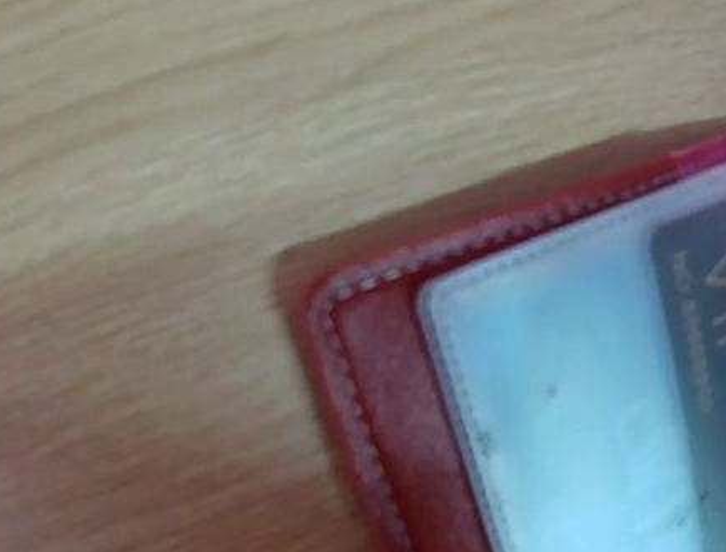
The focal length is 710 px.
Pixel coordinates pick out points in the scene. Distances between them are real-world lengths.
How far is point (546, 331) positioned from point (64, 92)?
0.219 ft

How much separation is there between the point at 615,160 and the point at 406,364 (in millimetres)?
45

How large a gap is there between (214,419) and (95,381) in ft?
0.051

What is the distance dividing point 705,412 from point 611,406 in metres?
0.018

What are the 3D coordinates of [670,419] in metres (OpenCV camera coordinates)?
(0.044, 0.021, 0.092)

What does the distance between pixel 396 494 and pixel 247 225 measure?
3.9 centimetres

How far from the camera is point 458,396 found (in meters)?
0.084

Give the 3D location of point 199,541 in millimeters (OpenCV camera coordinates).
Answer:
(-22, 34, 85)

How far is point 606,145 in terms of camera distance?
9.9 centimetres

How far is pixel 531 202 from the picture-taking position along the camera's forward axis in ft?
0.308

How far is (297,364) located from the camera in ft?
0.289

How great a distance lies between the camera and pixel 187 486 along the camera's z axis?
0.278ft

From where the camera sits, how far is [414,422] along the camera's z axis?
85 mm

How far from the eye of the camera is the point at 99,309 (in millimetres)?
81

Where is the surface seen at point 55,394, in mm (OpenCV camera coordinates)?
(-38, 14, 80)

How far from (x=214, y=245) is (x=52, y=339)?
23 mm

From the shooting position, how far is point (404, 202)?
0.091 m

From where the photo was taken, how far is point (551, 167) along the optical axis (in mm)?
97
